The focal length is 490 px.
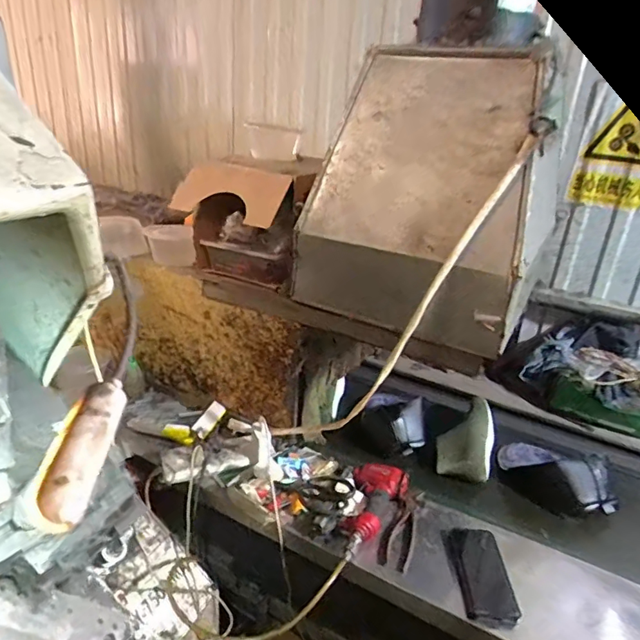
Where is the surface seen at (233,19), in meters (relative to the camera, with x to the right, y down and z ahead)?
(-0.276, -0.959, 1.562)

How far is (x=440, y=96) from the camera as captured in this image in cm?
87.5

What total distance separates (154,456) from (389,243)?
0.702 metres

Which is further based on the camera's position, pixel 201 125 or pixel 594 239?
pixel 201 125

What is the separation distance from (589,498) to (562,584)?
0.783 ft

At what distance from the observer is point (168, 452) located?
106.8 cm

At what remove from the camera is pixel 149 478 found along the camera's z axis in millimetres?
1054

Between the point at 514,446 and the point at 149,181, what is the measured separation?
166.9 cm

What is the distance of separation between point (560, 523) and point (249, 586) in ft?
2.910

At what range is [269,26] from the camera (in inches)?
59.44

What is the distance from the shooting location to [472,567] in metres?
0.868

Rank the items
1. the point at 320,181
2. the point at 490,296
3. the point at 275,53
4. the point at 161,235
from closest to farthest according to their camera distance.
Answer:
the point at 490,296 < the point at 320,181 < the point at 161,235 < the point at 275,53

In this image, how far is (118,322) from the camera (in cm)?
132.1

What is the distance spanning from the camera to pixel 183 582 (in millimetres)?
982

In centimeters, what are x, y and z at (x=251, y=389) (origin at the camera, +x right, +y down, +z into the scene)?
(-16.3, 16.6, 116.0)

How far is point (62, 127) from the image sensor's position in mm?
2167

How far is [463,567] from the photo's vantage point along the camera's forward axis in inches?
34.36

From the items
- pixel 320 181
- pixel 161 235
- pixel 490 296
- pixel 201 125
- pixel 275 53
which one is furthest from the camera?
pixel 201 125

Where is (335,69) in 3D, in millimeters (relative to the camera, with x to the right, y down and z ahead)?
(48, -757, 1481)

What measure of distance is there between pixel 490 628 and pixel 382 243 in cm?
66.5

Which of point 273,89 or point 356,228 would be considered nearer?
point 356,228

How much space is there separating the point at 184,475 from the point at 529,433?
89.3 centimetres
